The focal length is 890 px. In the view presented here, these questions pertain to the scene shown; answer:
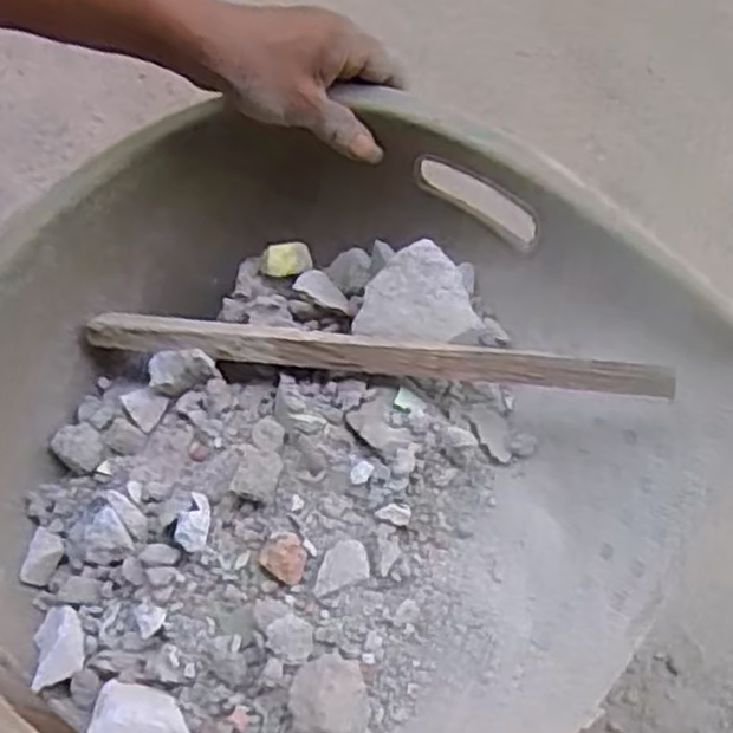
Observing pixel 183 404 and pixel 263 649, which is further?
pixel 183 404

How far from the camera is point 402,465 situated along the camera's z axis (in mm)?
472

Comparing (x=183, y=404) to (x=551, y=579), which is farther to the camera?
(x=183, y=404)

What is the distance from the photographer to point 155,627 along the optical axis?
0.454m

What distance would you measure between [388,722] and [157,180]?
35.2 cm

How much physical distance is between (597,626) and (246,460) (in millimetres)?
201

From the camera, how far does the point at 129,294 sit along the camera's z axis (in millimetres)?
588

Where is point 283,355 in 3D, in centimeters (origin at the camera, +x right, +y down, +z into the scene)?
(-4.8, -0.6, 51.4)

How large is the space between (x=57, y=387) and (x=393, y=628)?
0.274m

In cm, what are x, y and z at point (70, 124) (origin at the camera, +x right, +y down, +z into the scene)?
(-31.2, -25.4, 95.2)

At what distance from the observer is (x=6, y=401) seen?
0.540 meters

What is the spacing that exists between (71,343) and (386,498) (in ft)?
0.798

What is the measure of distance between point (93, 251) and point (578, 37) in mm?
718

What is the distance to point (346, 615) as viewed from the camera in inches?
17.31

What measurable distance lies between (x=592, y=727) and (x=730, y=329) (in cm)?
39.0

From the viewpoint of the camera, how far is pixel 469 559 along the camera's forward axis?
462 mm

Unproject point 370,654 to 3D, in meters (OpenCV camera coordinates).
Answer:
(0.002, 0.141, 0.430)

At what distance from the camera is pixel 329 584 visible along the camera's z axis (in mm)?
443

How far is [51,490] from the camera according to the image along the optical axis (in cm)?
54.3

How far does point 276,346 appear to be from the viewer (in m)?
0.512

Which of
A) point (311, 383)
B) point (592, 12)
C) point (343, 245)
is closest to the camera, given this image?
point (311, 383)

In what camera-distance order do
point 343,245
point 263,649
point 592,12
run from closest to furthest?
1. point 263,649
2. point 343,245
3. point 592,12

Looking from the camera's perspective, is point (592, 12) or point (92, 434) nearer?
point (92, 434)
